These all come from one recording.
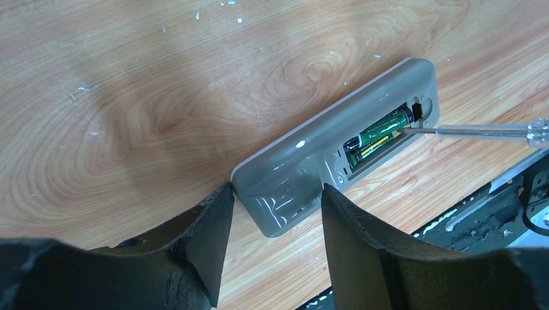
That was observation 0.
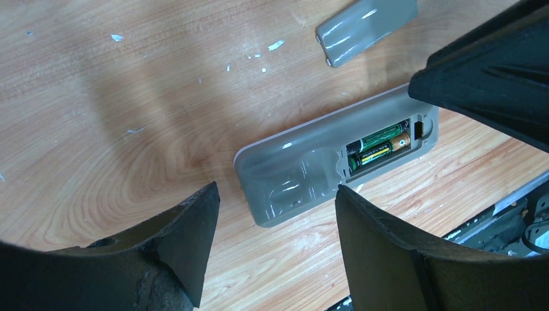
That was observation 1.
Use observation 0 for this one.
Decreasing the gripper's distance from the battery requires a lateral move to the right.
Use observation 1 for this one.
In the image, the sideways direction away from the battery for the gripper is left.
